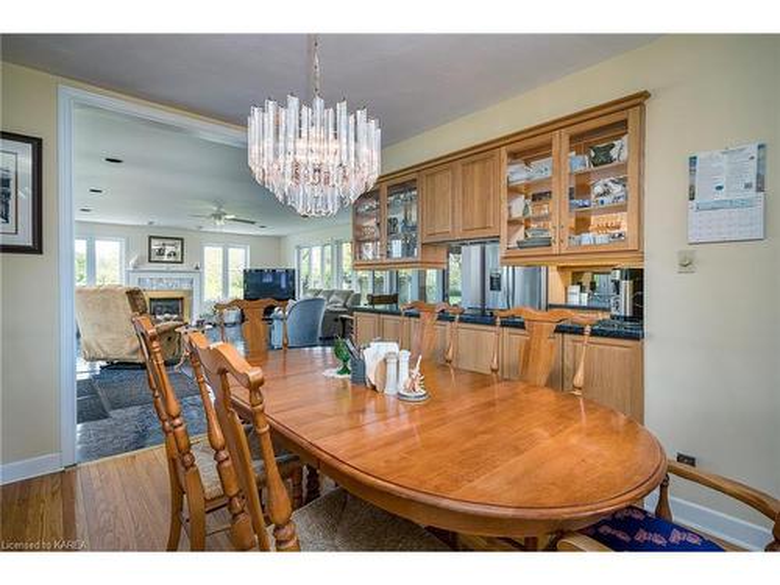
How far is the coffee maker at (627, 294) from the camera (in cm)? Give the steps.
Edges: (627, 268), (626, 320)
Real size ≈ 30.1 cm
Size in the image = √((627 - 626)² + (320 - 268)²) = 52 px
Focal length ≈ 390 px
Depth = focal length · real size / size in the image = 390 · 30.1 / 52 = 225.8 cm
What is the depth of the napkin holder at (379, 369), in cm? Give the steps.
Edges: (394, 341), (377, 390)
Real size ≈ 21.3 cm
Size in the image = √((394 - 377)² + (390 - 341)²) = 52 px
Depth = focal length · real size / size in the image = 390 · 21.3 / 52 = 159.8 cm
